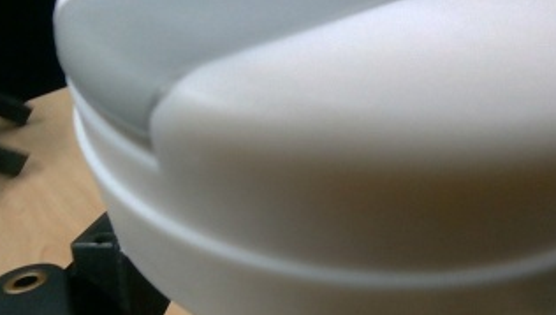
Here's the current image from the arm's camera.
how much farther is the point at (9, 241) compared to the point at (27, 287)
Answer in millimeters. Format: JSON
Answer: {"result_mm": 208}
Looking at this photo, what's the depth of the point at (67, 291)? Answer in millimeters. Format: JSON
Answer: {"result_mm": 64}
delta depth the point at (155, 314) vs the point at (36, 307)? Answer in millimeters. Format: JSON
Answer: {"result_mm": 21}
What's the spatial distance between the point at (41, 129) and the point at (9, 241)? Answer in millimeters. Format: JSON
Answer: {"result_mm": 160}
Not the pixel distance, the real one: how far is the point at (120, 277) from the point at (36, 307)? Answer in millimeters. Format: JSON
Answer: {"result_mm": 15}
In three-dimensional space, how far apart are the point at (67, 291) and the point at (27, 287)? Answer in millimeters. Format: JSON
Answer: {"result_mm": 7}
